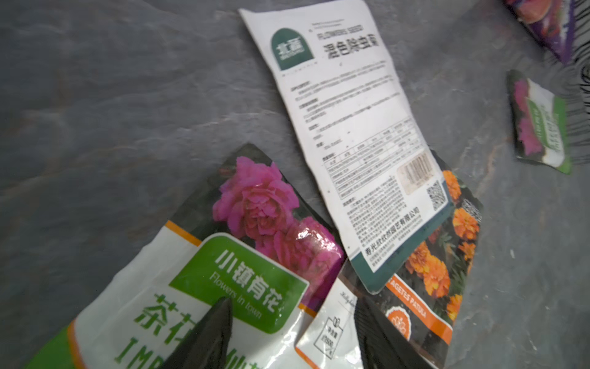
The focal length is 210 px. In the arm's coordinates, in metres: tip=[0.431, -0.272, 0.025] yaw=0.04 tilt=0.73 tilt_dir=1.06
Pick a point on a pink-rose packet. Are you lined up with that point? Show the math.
Pink-rose packet: at (255, 208)
Going straight down, the gripper lands at: (281, 293)
Offset right in the image ≈ -0.015 m
Offset up in the image ≈ 0.042 m
Image right, in the arm's axes = (cos(yaw), sin(yaw)) = (cos(0.04), sin(0.04)) = (0.999, 0.040)
Image up, in the arm's axes = (-sin(yaw), cos(yaw)) = (-0.040, 0.999)
Move = offset right × image right + offset up × image up = -0.015 × (0.999, 0.040) + 0.042 × (-0.040, 0.999) = (-0.017, 0.041) m
New position = tip + move = (0.431, -0.272) + (-0.017, 0.041) = (0.414, -0.231) m
Length of the move = √((-0.017)² + 0.041²) = 0.044 m
Lined up (within 0.02 m)? 0.044 ≥ 0.02, so no
